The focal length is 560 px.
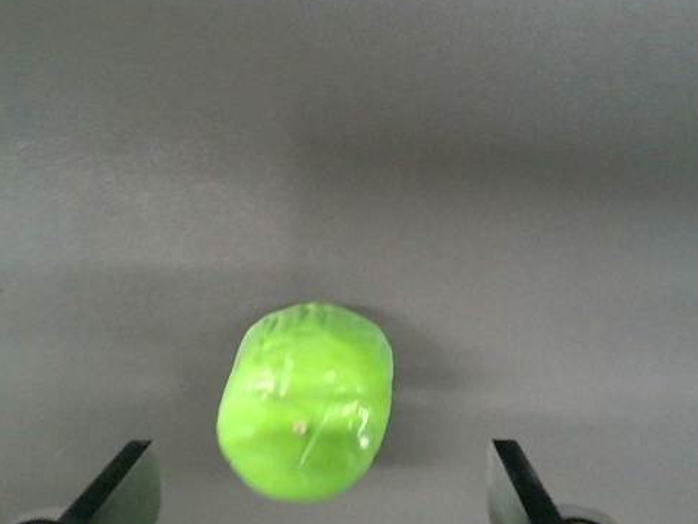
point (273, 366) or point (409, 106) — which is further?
point (409, 106)

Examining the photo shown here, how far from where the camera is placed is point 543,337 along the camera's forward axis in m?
0.263

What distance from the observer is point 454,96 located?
25.5 cm

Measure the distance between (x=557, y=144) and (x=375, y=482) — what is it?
180 millimetres

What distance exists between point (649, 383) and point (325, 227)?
170 mm

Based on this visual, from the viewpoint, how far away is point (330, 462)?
0.644 feet

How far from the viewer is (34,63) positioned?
0.838 feet

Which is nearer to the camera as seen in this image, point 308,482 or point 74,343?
point 308,482

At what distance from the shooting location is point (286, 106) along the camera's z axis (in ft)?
0.839

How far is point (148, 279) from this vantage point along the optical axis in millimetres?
262

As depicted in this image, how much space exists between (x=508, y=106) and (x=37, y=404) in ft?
0.861

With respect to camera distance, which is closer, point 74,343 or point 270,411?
point 270,411

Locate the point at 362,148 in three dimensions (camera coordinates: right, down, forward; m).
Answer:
(0.006, -0.052, 0.257)

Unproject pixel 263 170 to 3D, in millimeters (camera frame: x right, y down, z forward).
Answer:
(-39, -42, 258)

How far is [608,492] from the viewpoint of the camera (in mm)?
268

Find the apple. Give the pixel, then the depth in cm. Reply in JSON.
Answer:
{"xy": [306, 402], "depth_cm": 19.5}

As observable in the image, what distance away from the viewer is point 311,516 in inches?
10.64

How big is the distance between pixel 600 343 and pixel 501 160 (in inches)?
3.85
